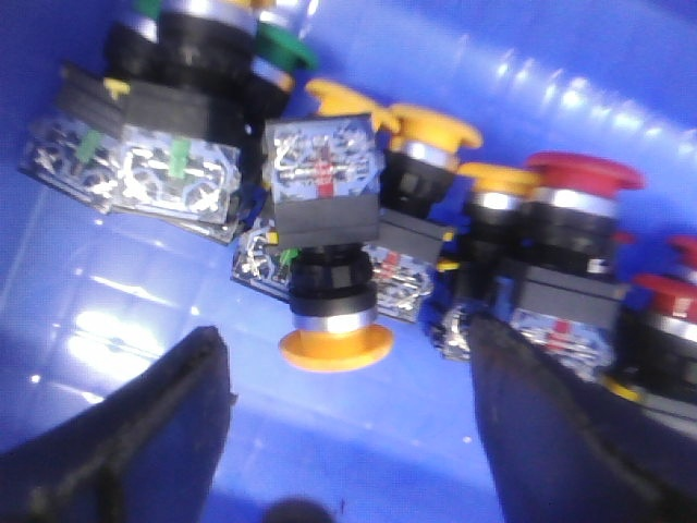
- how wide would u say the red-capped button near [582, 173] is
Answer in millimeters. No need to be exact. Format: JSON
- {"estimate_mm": 11}
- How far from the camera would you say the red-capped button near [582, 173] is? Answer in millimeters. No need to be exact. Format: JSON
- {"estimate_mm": 171}
